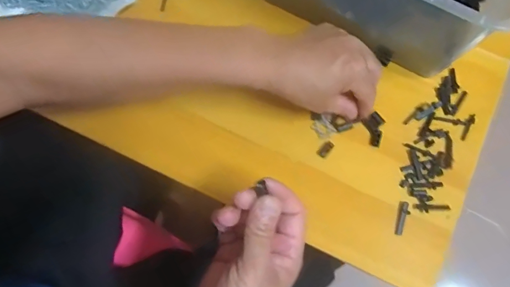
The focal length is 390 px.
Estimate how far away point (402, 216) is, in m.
0.405
